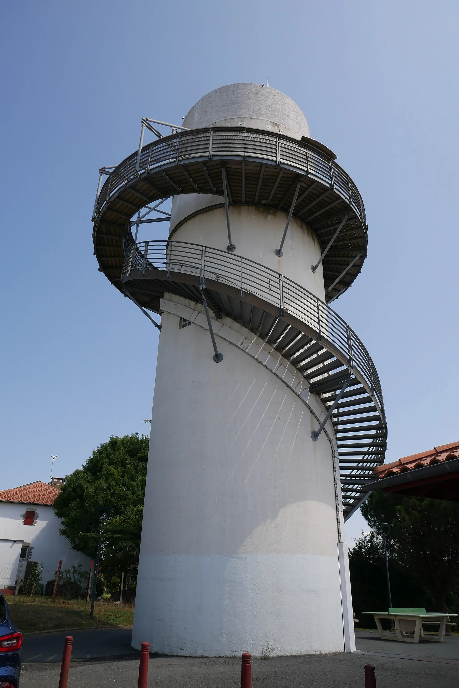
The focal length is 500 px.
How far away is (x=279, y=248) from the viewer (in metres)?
14.0

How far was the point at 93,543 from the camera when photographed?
29188mm

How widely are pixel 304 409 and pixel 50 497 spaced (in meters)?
31.6

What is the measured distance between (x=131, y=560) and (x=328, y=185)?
65.2 ft

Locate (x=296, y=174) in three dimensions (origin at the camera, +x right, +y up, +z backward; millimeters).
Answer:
(1801, 4541, -13438)

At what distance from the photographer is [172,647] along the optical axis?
10562 millimetres

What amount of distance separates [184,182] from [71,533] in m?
25.0

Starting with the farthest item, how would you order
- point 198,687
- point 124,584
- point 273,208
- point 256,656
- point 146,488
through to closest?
1. point 124,584
2. point 273,208
3. point 146,488
4. point 256,656
5. point 198,687

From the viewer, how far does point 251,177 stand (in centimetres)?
1366

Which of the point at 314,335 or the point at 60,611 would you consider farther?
the point at 60,611

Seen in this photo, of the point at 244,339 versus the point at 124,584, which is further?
the point at 124,584

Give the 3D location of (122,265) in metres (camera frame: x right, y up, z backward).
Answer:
(-3.60, 2.64, -16.78)

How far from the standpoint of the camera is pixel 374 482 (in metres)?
6.28

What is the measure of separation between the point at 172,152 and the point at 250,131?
2.17 m

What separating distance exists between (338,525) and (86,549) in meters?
22.6

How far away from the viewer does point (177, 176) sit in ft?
44.7

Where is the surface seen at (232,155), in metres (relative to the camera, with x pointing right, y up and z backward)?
(0.07, 4.87, -12.92)

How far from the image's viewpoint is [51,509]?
35750 mm

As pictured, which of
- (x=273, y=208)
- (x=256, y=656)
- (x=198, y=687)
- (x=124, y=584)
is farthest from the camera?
(x=124, y=584)

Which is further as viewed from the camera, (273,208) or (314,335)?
(273,208)

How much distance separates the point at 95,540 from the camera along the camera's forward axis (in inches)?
1150

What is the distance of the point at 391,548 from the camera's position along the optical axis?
27.5 metres

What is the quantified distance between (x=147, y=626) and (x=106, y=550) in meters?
15.9
